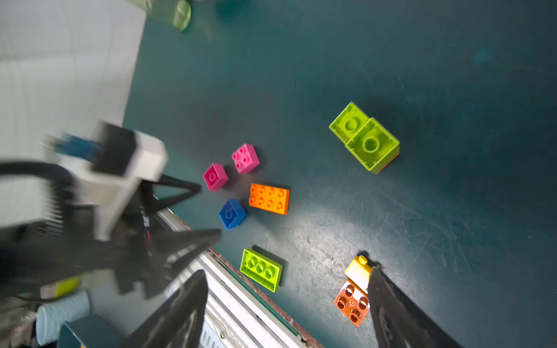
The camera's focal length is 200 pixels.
> Could you tell me the width of the blue lego brick at 233,213? Reply in plain English.
Width-wise, the blue lego brick at 233,213 comes in at 4.0 cm.
> Which is closer to where the photo was taken from, the blue lego brick at 233,213 or the lime square brick at 352,119? Reply in plain English.
In the comparison between the blue lego brick at 233,213 and the lime square brick at 352,119, the closer to the camera is the lime square brick.
> For the log: distance between the lime square brick at 352,119 and the blue lego brick at 233,213? Reply in plain English.
Straight-line distance, the lime square brick at 352,119 to the blue lego brick at 233,213: 21.5 cm.
